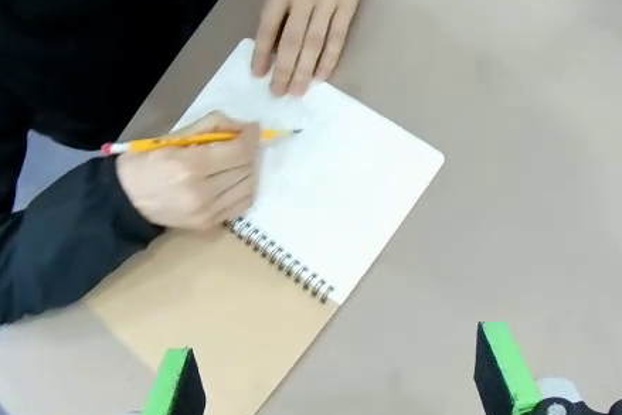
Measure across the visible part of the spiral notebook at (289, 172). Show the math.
Actual size ≈ 14.5 cm
Edge pixels: (241, 240), (345, 95)
Apparent size = √((345 − 241)² + (240 − 95)²) = 178 px
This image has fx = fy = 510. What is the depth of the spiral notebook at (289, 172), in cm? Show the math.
Distance from the camera = focal length × actual size / apparent size = 510 × 14.5 / 178 = 41.5 cm
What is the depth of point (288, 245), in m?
0.397
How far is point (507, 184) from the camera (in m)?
0.370
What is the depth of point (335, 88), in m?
0.419
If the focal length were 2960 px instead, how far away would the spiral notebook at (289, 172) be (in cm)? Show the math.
Distance from the camera = focal length × actual size / apparent size = 2960 × 14.5 / 178 = 241.1 cm
